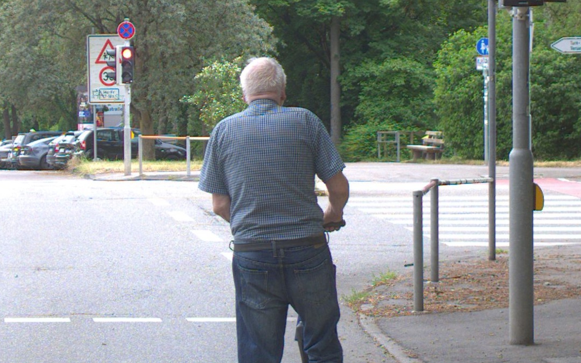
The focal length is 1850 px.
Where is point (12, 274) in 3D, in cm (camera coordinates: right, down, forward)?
(-270, 90, 1787)

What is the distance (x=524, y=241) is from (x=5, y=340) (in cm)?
1094

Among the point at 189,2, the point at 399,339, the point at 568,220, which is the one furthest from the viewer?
the point at 189,2

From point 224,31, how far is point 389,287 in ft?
125

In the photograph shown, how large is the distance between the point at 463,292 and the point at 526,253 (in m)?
4.82

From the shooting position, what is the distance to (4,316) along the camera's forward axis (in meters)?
14.6

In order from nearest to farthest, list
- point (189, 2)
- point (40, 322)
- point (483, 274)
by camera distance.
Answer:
point (40, 322), point (483, 274), point (189, 2)

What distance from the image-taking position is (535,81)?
44.6 metres

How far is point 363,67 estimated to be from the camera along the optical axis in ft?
203

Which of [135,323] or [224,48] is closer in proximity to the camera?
[135,323]

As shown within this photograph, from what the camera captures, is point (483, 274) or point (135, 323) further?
point (483, 274)

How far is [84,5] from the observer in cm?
5267

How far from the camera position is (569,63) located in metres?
43.9

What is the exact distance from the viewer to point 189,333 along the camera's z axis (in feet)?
44.8

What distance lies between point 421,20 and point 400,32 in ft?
8.39

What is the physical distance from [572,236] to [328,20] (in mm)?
37819

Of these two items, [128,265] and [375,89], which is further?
[375,89]

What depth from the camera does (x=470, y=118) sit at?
4909 cm

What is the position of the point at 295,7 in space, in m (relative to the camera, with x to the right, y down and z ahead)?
(0.18, -5.70, 61.32)

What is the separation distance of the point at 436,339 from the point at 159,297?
372 cm

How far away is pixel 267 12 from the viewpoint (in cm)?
5301

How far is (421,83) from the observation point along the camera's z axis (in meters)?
61.1

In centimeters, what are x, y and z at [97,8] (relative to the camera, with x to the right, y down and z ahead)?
(-577, -513, 5494)
